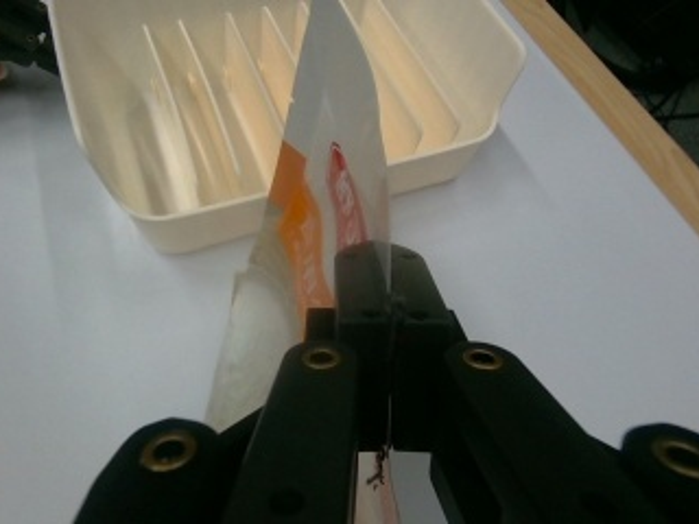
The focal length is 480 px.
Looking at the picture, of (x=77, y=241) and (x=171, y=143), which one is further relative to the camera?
(x=171, y=143)

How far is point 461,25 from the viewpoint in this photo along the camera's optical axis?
30.3 cm

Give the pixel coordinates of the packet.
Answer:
(328,153)

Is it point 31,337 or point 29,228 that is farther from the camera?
point 29,228

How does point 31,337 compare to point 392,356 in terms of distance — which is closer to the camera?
point 392,356

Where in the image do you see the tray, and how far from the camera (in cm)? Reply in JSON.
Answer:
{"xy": [193, 234], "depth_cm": 24.8}

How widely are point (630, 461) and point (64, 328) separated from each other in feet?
0.858

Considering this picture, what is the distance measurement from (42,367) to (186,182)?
13.2 centimetres

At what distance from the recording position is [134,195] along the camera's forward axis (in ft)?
0.912

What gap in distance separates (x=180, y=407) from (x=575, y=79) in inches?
16.80

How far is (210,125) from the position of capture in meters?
0.315

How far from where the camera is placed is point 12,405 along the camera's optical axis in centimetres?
22.1

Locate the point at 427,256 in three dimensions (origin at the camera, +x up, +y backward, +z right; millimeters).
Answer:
(3, -299, 48)

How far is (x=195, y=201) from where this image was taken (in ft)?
0.945

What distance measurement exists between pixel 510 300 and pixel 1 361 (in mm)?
282

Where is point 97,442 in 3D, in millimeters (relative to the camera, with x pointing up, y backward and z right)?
(-87, -220, -121)

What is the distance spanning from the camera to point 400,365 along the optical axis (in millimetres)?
82

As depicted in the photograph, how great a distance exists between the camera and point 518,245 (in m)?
0.314

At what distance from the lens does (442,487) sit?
0.257ft
